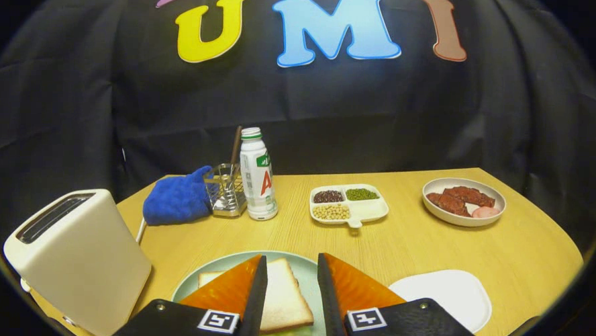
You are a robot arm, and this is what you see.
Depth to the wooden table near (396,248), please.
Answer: 31.0 cm
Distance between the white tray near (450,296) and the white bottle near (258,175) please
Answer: 39.1 cm
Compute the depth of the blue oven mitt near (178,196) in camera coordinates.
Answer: 43.4 cm
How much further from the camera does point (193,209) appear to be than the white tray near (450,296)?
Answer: 25.2 cm
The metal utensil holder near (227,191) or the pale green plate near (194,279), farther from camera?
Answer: the metal utensil holder
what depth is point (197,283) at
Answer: 21.4 cm
